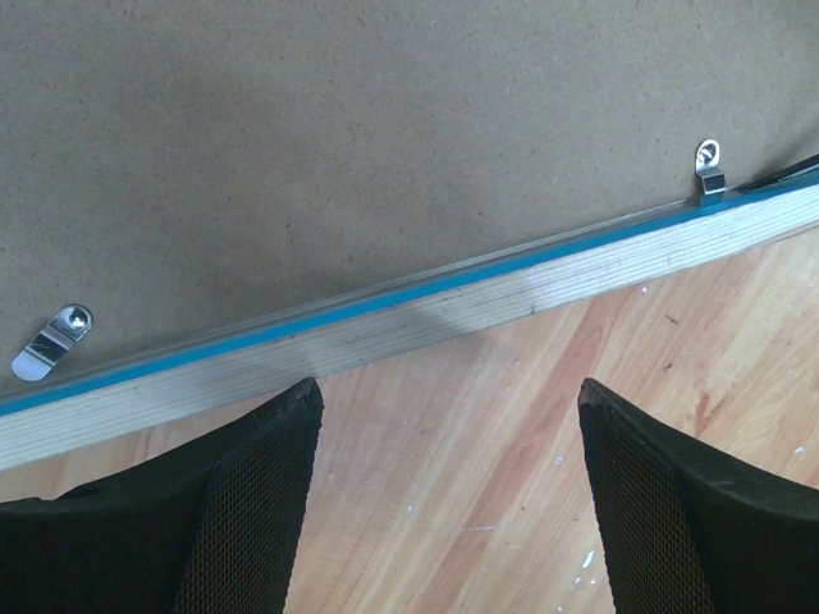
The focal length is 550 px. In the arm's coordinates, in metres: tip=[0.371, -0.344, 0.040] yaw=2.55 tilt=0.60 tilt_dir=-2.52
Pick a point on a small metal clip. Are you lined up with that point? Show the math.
Small metal clip: pixel (65, 329)
Spot straight below the gripper: (427, 346)
Gap right in the image ≈ -0.097 m
Gap up in the image ≈ 0.015 m
Image right, in the arm's axes = (cos(yaw), sin(yaw)) = (cos(2.55), sin(2.55)) = (-0.830, 0.558)
Image up, in the arm's axes = (-sin(yaw), cos(yaw)) = (-0.558, -0.830)
Move = gap right × image right + gap up × image up = -0.097 × (-0.830, 0.558) + 0.015 × (-0.558, -0.830) = (0.072, -0.067) m
Target = tip + move = (0.371, -0.344) + (0.072, -0.067) = (0.443, -0.411) m
Length of the move = √(0.072² + (-0.067)²) = 0.098 m
Lined up (within 0.02 m)? 0.098 ≥ 0.02, so no
